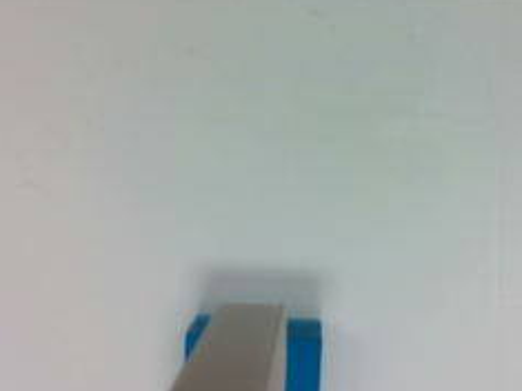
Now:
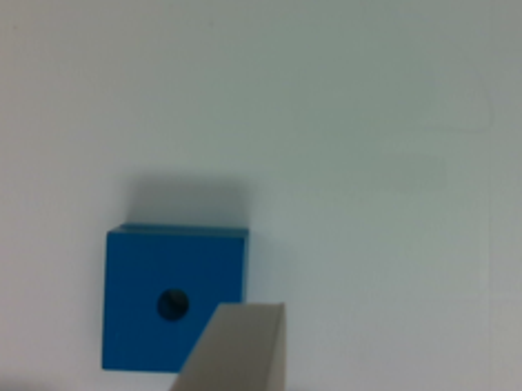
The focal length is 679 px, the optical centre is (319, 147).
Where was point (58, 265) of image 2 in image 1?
[132, 357]
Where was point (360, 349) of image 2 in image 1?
out of view
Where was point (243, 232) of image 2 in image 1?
[316, 326]
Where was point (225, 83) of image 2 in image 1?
[297, 176]
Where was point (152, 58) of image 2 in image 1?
[225, 152]
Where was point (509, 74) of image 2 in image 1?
out of view
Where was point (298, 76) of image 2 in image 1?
[370, 169]
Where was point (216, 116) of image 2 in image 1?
[288, 209]
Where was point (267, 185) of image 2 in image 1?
[339, 277]
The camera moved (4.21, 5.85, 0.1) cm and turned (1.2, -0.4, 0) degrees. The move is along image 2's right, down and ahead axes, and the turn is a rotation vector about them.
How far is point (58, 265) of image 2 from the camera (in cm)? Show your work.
Match in image 1: (132, 357)
Lens distortion: small
Without the rotation = (132, 357) rotated by (-1.2, 0.4, 0) degrees = (136, 372)
Disparity in y = 372 − 265 = 107 px
Pixels from centre = 372 − 147 = 225 px
Depth = (focal length × move down − pixels from centre × move ahead) ÷ disparity = (679 × 5.85 − 225 × 0.1) ÷ 107 = (3972.15 − 22.5) ÷ 107 = 3949.65 ÷ 107 = 36.9 cm
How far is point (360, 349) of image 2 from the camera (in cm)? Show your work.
Match in image 1: out of view, so can't triangulate
Estimated depth ≈ 37.4 cm
